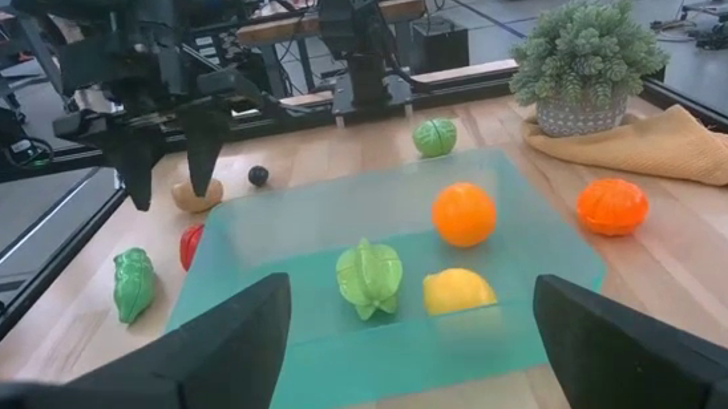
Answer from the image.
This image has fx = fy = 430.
Q1. Determine whether the tan cloth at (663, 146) is positioned to the right of the gripper in the frame.
A1. yes

Q2. If we only count the gripper's forward direction, how far is the yellow lemon from the fingertips? Use centimeters.
A2. 16.2

Q3. Please say distance from gripper finger tip until the orange at (462, 207). Use centimeters.
A3. 25.0

